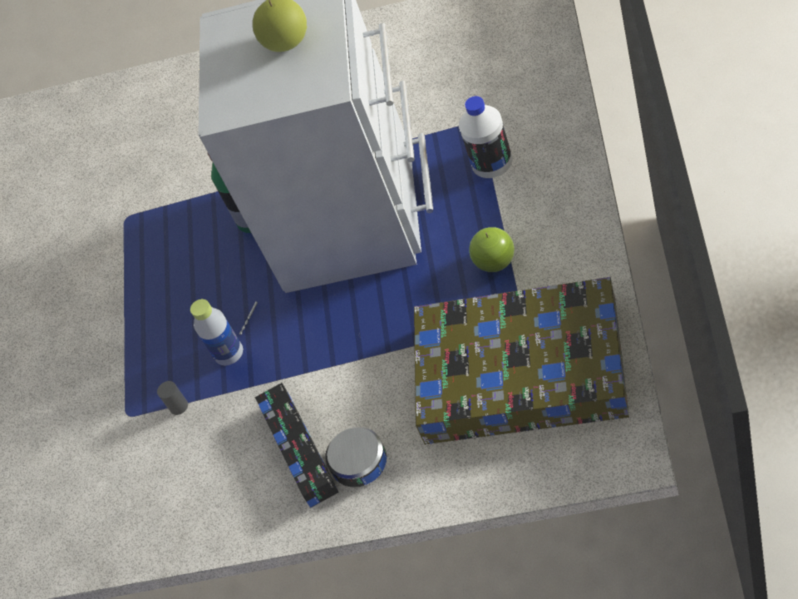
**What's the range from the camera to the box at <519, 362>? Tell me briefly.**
Somewhere near 2.01 m.

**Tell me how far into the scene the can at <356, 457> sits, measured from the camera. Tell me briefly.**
I'd say 2.02 m.

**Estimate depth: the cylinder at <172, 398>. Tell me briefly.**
2.15 m or so.

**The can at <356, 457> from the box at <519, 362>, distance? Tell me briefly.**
Around 0.27 m.

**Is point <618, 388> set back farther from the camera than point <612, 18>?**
No

